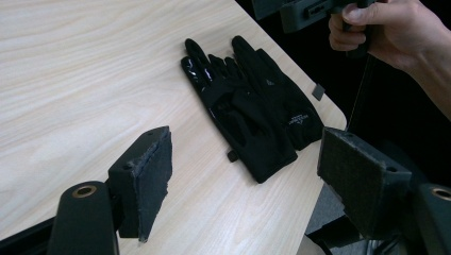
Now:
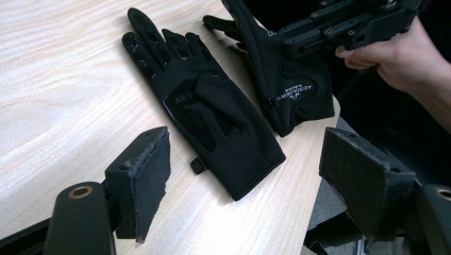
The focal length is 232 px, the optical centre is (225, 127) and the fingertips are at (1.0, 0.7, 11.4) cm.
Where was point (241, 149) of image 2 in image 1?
[264, 147]
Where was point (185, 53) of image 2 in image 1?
[225, 73]
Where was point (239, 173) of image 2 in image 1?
[262, 164]
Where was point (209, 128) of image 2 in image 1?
[241, 129]
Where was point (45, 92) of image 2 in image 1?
[134, 97]
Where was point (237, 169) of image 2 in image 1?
[261, 160]
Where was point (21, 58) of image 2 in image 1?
[120, 74]
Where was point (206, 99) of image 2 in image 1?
[239, 108]
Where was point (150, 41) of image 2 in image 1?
[200, 64]
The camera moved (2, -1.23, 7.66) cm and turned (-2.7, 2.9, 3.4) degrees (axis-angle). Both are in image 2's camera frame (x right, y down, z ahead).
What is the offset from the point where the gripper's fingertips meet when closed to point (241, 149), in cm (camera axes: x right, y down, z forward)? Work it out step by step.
In image 1: (264, 147)
Lens distortion: small
With the camera's turn undone = (264, 147) rotated by (2.7, -2.9, -3.4) degrees = (253, 134)
Disparity in y = 134 - 149 = -15 px
Pixels from centre = 134 - 127 = 7 px
Depth = (focal length · move down - pixels from centre · move ahead) / disparity = (232 · (-1.23) - 7 · 7.66) / (-15) = (-285.36 - 53.62) / (-15) = -338.98 / (-15) = 22.6 cm
Right of the camera = (x - centre x) · depth / focal length = (241 - 225) · 22.6 / 232 = 1.6 cm
Down from the camera = (y - centre y) · depth / focal length = (149 - 127) · 22.6 / 232 = 2.1 cm
From the fingertips = (right, down, depth) - fingertips = (1.6, 2.1, 22.6) - (1.0, 0.7, 11.4) = (0.6, 1.4, 11.2) cm
Between the fingers? no
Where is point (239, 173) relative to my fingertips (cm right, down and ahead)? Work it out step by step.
In image 1: (262, 164)
Lens distortion: small
With the camera's turn undone = (262, 164) rotated by (2.7, -2.9, -3.4) degrees = (252, 151)
Disparity in y = 151 - 173 = -22 px
Pixels from centre = 151 - 127 = 24 px
Depth = (focal length · move down - pixels from centre · move ahead) / disparity = (232 · (-1.23) - 24 · 7.66) / (-22) = (-285.36 - 183.84) / (-22) = -469.2 / (-22) = 21.3 cm
Right of the camera = (x - centre x) · depth / focal length = (239 - 225) · 21.3 / 232 = 1.3 cm
Down from the camera = (y - centre y) · depth / focal length = (173 - 127) · 21.3 / 232 = 4.2 cm
From the fingertips = (right, down, depth) - fingertips = (1.3, 4.2, 21.3) - (1.0, 0.7, 11.4) = (0.3, 3.5, 9.9) cm
Between the fingers? no
